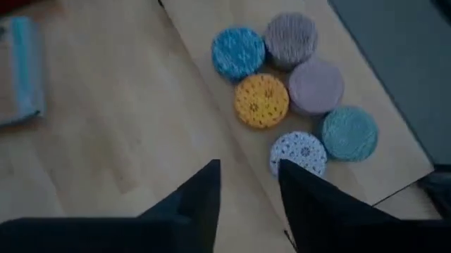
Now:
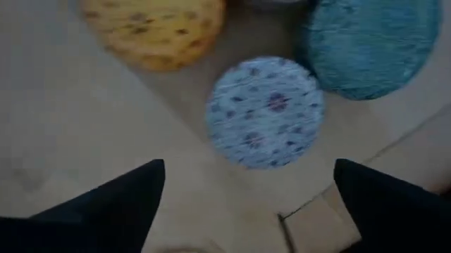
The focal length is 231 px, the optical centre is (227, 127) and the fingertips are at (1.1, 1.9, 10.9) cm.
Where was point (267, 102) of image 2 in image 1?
[300, 150]
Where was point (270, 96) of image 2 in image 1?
[302, 148]
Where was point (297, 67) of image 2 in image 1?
[316, 138]
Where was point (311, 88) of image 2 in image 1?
[321, 148]
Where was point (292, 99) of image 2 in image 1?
[312, 151]
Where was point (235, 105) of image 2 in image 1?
[286, 148]
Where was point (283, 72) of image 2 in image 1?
[309, 139]
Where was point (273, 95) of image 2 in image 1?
[303, 147]
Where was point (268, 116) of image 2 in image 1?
[300, 157]
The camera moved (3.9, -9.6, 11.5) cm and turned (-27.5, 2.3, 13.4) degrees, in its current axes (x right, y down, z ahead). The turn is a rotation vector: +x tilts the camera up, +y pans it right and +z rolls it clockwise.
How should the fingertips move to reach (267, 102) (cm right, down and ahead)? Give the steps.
In image 1: (300, 150)
Lens distortion: small
With the camera's turn undone = (300, 150) rotated by (27.5, -2.3, -13.4) degrees = (286, 17)
Parallax in y = 17 − 102 = -85 px
Pixels from centre = 17 − 127 = -110 px
Depth = (focal length × move down − pixels from centre × move ahead) ÷ parallax = (231 × (-9.6) − (-110) × 11.5) ÷ (-85) = (-2217.6 − (-1265)) ÷ (-85) = -952.6 ÷ (-85) = 11.2 cm
Right of the camera = (x − centre x) × depth ÷ focal length = (267 − 227) × 11.2 ÷ 231 = 1.9 cm
Down from the camera = (y − centre y) × depth ÷ focal length = (102 − 127) × 11.2 ÷ 231 = -1.2 cm
Offset = (right, down, depth) − fingertips = (1.9, -1.2, 11.2) − (1.1, 1.9, 10.9) = (0.8, -3.1, 0.3) cm
Between the fingers? no
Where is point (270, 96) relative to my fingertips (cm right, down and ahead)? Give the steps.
In image 1: (302, 148)
Lens distortion: small
With the camera's turn undone = (302, 148) rotated by (27.5, -2.3, -13.4) degrees = (288, 14)
Parallax in y = 14 − 96 = -82 px
Pixels from centre = 14 − 127 = -113 px
Depth = (focal length × move down − pixels from centre × move ahead) ÷ parallax = (231 × (-9.6) − (-113) × 11.5) ÷ (-82) = (-2217.6 − (-1299.5)) ÷ (-82) = -918.1 ÷ (-82) = 11.2 cm
Right of the camera = (x − centre x) × depth ÷ focal length = (270 − 227) × 11.2 ÷ 231 = 2.1 cm
Down from the camera = (y − centre y) × depth ÷ focal length = (96 − 127) × 11.2 ÷ 231 = -1.5 cm
Offset = (right, down, depth) − fingertips = (2.1, -1.5, 11.2) − (1.1, 1.9, 10.9) = (1.0, -3.4, 0.3) cm
Between the fingers? no
